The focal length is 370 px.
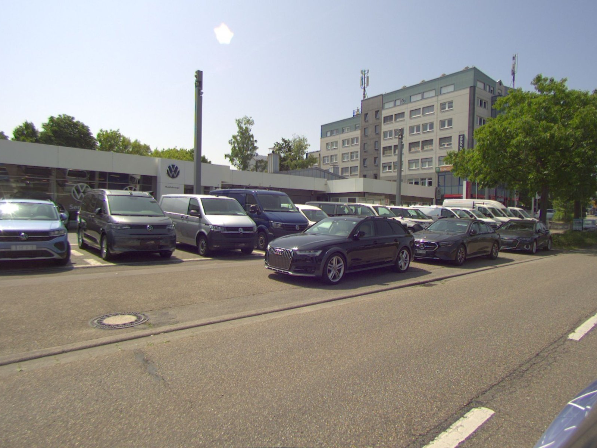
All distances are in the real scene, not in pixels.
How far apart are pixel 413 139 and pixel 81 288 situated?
6899 centimetres

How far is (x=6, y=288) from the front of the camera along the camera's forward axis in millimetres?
6469

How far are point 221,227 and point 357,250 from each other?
4770 millimetres

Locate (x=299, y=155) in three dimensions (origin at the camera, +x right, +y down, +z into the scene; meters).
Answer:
(0.13, -13.44, 75.10)

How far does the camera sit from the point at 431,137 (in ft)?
213

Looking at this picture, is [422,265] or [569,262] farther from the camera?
[569,262]

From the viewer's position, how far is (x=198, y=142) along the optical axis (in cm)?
1661

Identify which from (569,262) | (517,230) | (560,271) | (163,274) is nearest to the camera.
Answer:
(163,274)

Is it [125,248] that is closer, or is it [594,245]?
[125,248]

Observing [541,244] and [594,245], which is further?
[594,245]

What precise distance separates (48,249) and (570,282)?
12.4 metres

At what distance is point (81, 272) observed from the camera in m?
8.14

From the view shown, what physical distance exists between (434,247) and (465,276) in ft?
6.08

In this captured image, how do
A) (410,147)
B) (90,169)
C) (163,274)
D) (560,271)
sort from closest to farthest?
(163,274) < (560,271) < (90,169) < (410,147)

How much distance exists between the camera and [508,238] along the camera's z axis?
1682 centimetres

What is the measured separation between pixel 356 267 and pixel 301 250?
1.65 m

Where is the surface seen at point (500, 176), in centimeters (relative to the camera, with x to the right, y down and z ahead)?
(1157, -261, 2172)

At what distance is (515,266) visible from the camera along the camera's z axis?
12333mm

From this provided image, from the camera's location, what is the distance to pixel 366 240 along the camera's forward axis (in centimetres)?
913

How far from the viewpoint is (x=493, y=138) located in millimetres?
19810

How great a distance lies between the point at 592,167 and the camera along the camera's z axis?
27968 mm

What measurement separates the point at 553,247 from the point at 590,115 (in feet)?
21.5

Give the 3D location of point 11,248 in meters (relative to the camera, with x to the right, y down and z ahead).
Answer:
(-5.97, 0.48, 7.44)
